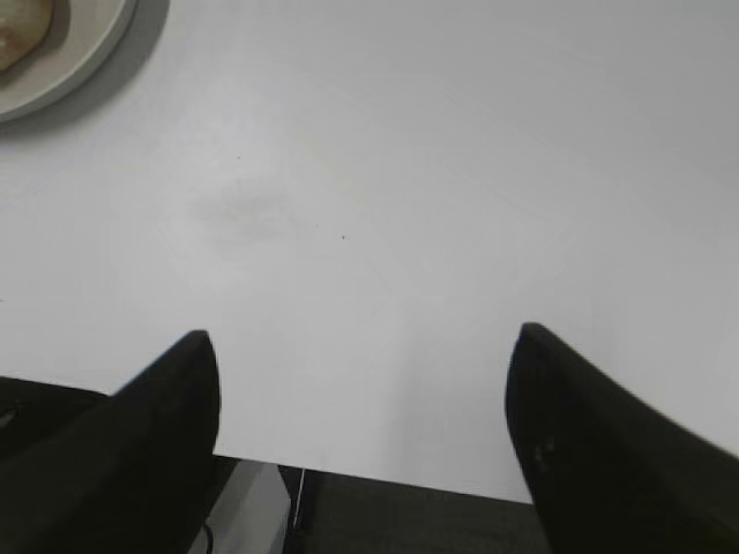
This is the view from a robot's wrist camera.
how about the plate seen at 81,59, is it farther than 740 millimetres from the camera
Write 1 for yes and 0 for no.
0
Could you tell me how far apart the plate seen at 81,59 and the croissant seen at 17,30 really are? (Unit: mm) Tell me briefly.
Approximately 49 millimetres.
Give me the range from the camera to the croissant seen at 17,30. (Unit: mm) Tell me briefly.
Close to 315 millimetres.
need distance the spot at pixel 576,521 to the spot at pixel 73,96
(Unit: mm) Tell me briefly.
Roughly 344 millimetres.
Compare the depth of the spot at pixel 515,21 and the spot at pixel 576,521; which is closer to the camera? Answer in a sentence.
I'd say the spot at pixel 576,521.
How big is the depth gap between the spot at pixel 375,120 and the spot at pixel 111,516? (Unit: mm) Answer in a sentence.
That's about 263 millimetres.
